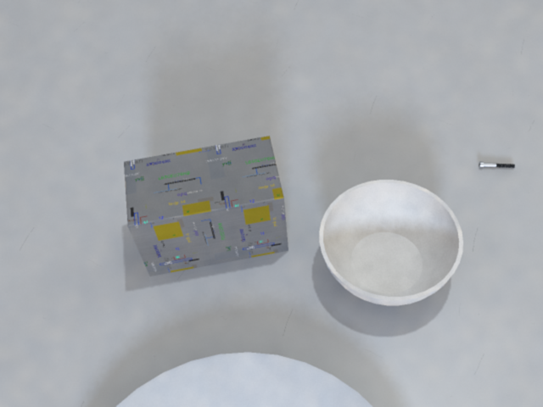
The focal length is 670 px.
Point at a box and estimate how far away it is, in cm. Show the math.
Location: (206, 206)
Edges: (127, 220), (282, 192)
Size in pixels = sqrt((282 - 127)^2 + (220 - 192)^2) = 158 px
Physical size: about 11.8 cm
Depth = focal length * physical size / size in pixels = 670 * 11.8 / 158 = 50.0 cm
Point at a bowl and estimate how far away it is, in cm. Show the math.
Location: (390, 242)
Edges: (320, 242), (462, 242)
Size in pixels = 462 - 320 = 142 px
Physical size: about 10.9 cm
Depth = focal length * physical size / size in pixels = 670 * 10.9 / 142 = 51.4 cm
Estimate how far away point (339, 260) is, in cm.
54.7
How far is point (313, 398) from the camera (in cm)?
48.2
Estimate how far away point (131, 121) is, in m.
0.669
